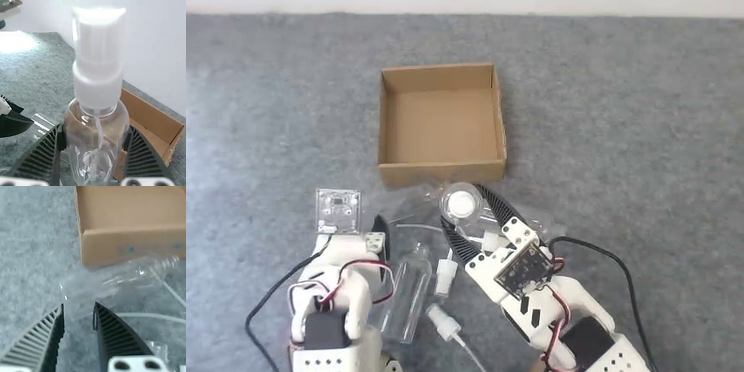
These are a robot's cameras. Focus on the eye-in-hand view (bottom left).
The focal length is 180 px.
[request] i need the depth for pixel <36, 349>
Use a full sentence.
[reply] From the viewpoint of this photo, pixel <36, 349> is 9 centimeters away.
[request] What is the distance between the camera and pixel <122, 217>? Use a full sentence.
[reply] Pixel <122, 217> sits 25 centimeters from the camera.
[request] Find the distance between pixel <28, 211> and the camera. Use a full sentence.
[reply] Along the camera's viewing axis, pixel <28, 211> is 25 centimeters out.
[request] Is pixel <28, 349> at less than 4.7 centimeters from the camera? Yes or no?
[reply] No.
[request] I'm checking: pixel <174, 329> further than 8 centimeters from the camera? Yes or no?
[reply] Yes.
